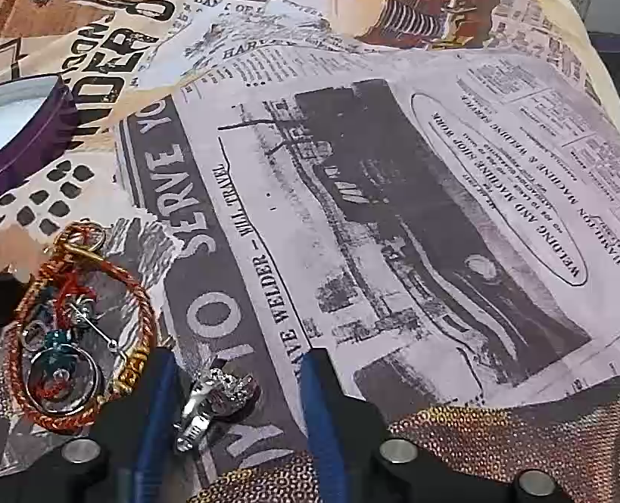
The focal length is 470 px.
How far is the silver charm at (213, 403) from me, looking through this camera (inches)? Approximately 4.5 inches.
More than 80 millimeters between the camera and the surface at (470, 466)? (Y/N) Y.
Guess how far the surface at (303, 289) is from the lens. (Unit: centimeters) Approximately 14.8 centimeters.
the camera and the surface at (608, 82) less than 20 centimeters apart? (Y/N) N.
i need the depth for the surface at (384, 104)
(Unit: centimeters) Approximately 22.9 centimeters.
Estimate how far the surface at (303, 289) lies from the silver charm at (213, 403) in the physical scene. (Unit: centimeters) Approximately 4.9 centimeters.
